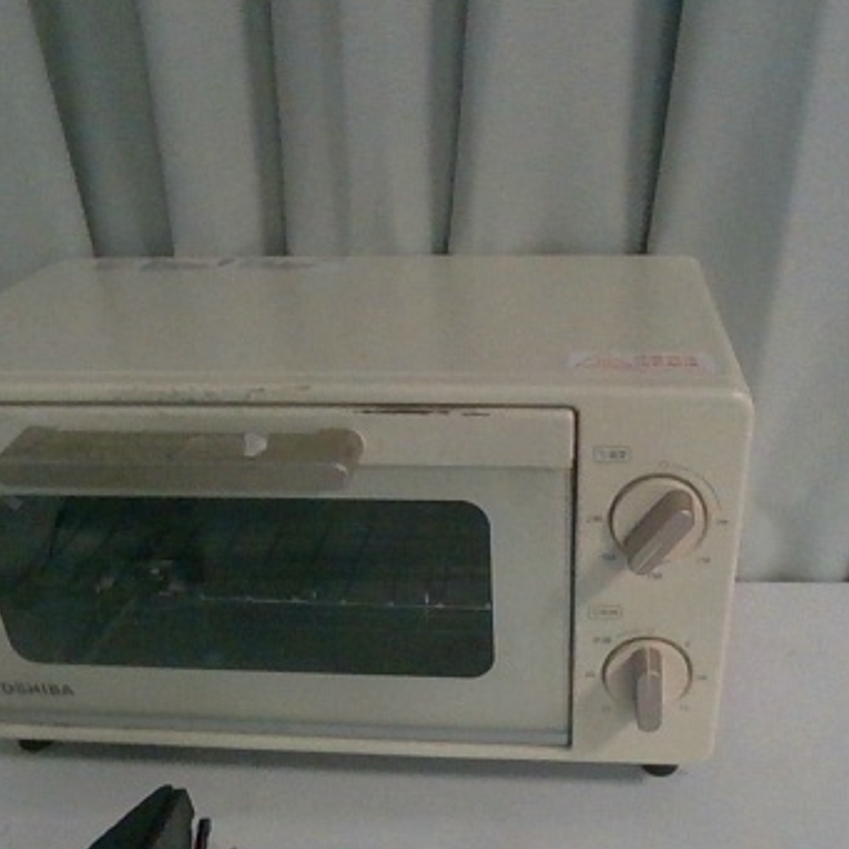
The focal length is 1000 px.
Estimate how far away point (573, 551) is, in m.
0.390
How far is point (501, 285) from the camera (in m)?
0.471
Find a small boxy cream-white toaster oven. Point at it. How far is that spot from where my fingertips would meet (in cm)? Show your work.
Where the fingertips would meet: pixel (553, 794), depth ≈ 10.0 cm
Small boxy cream-white toaster oven: pixel (260, 491), depth ≈ 36.1 cm
Ahead = object depth - fingertip depth = 36.1 - 10.0 = 26.1 cm
Right of the fingertips ≈ -8.6 cm
Down from the fingertips ≈ -5.2 cm
Distance = sqrt(ahead^2 + right^2 + down^2) = sqrt(26.1^2 + (-8.6)^2 + (-5.2)^2) = 28.0 cm
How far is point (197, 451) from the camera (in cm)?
35.4
